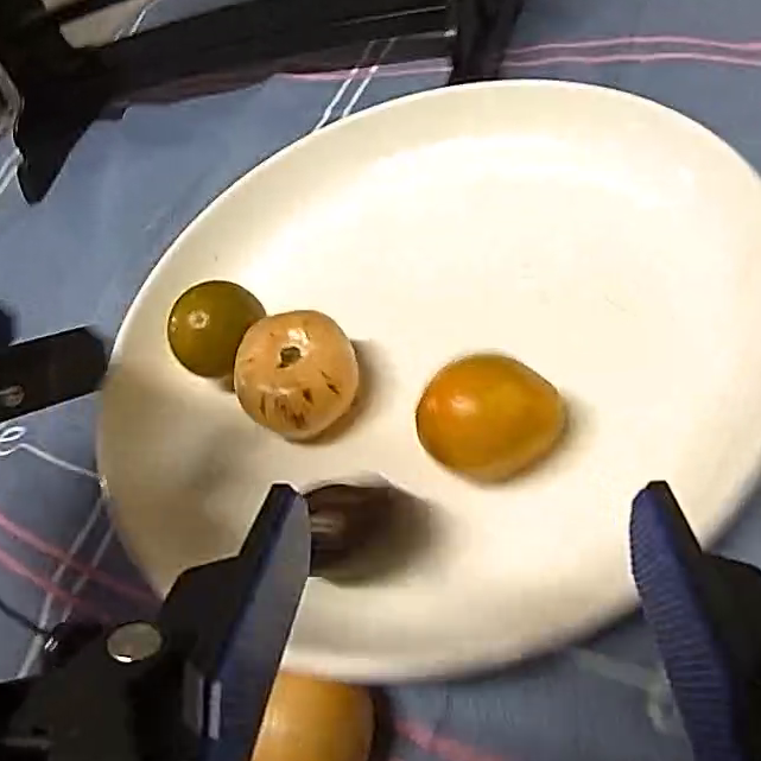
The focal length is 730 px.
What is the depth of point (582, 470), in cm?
21.8
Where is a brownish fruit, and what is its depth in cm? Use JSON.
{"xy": [493, 416], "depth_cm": 20.3}
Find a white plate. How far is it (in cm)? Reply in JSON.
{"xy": [565, 228], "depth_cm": 28.4}
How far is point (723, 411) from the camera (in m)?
0.205
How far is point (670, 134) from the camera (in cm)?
27.2
